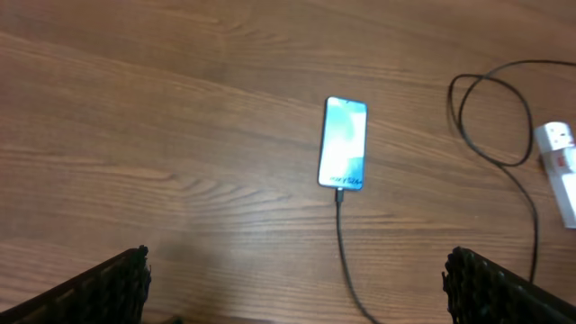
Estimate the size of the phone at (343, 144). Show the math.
Real size ~ 15.6 cm
Opposite edges: (340, 187), (347, 99)
Size in pixels = sqrt((347 - 340)**2 + (187 - 99)**2) = 88 px
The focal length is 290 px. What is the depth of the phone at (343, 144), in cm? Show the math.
Distance from the camera = focal length * real size / size in pixels = 290 * 15.6 / 88 = 51.4 cm
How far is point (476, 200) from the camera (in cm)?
53.2
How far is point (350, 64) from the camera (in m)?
0.543
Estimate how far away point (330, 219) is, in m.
0.468
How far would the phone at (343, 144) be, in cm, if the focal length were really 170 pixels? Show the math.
Distance from the camera = focal length * real size / size in pixels = 170 * 15.6 / 88 = 30.1 cm
